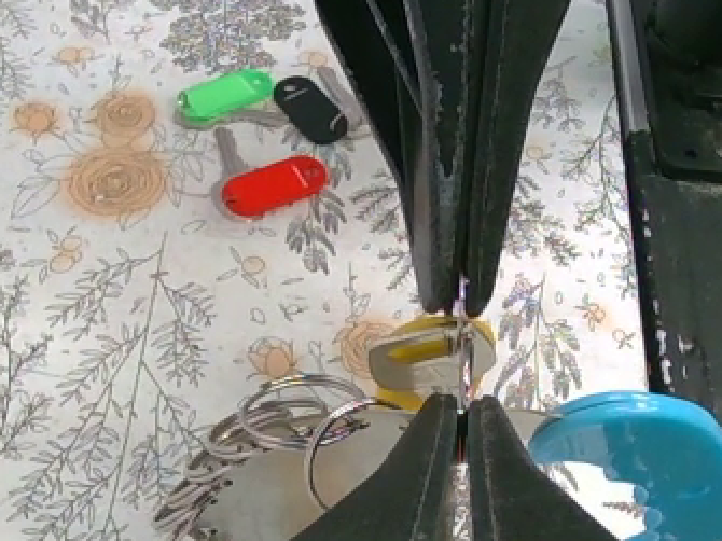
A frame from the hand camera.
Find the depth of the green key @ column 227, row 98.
41.6 centimeters

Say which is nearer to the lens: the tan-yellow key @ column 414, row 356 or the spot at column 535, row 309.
the tan-yellow key @ column 414, row 356

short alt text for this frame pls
Black gripper above colorful tagged keys

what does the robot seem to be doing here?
picking up or sorting keys

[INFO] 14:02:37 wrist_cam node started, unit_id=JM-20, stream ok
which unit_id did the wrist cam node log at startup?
JM-20

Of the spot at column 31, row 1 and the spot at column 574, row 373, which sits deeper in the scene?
the spot at column 31, row 1

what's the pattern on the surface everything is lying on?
line-drawn leaves and flowers

